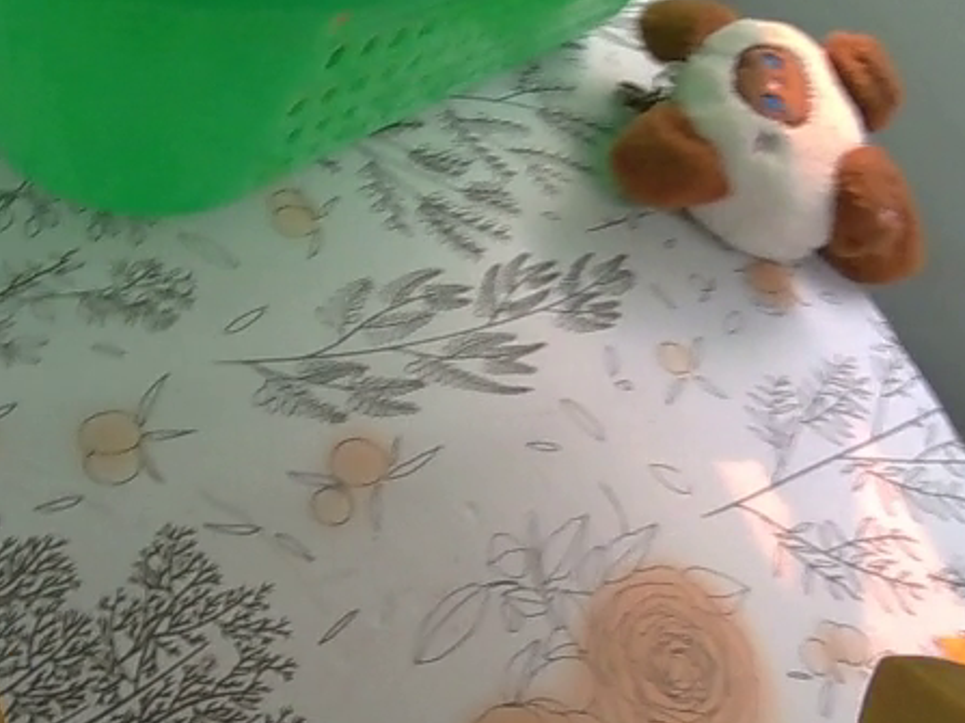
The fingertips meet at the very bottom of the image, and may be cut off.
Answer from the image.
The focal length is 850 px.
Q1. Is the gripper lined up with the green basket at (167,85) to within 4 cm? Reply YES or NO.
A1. NO

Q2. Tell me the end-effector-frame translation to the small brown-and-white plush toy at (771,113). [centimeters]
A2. right by 8.8 cm; up by 4.1 cm; forward by 15.8 cm

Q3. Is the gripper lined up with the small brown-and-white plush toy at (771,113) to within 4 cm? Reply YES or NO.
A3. NO

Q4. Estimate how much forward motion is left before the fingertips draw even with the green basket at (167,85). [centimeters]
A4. 6.8 cm

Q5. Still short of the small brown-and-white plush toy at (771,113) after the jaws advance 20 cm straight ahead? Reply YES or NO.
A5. NO

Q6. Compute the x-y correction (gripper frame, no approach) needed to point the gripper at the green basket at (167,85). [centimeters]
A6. left by 4.0 cm; up by 5.7 cm

